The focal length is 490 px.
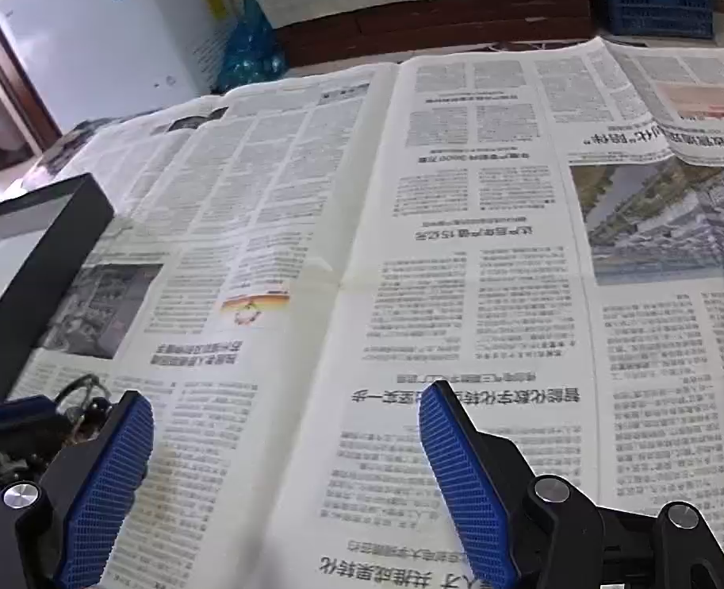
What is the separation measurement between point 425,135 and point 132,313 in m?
0.217

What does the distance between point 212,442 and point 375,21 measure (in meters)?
1.634

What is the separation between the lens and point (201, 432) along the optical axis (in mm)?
195

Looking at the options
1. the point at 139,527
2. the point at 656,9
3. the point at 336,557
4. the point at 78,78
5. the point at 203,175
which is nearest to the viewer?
the point at 336,557

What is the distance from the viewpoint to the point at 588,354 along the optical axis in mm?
177

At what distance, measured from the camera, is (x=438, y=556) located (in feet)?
0.466

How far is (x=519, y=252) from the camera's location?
223mm

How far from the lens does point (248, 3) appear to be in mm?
1683

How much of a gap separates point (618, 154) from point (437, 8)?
143.0 centimetres

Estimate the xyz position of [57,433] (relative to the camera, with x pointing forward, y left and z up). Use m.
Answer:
(0.181, 0.133, -0.065)

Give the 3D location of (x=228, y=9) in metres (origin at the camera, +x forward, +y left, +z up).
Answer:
(1.750, 0.525, 1.201)

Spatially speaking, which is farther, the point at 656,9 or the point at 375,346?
the point at 656,9

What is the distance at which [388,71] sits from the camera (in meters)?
0.399

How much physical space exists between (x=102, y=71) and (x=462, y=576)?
6.493 feet

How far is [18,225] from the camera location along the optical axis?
371 mm

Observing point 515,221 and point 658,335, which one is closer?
point 658,335

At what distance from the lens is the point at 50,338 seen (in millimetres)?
266

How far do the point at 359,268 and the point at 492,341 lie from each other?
0.260 ft

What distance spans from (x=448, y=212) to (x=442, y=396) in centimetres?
15.7

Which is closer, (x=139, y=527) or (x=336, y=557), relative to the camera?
(x=336, y=557)

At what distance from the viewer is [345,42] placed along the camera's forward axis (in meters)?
1.575

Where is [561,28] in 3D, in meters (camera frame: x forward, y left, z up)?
(1.334, -0.685, 0.844)

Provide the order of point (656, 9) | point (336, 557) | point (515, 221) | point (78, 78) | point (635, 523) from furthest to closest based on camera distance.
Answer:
point (78, 78)
point (656, 9)
point (515, 221)
point (336, 557)
point (635, 523)
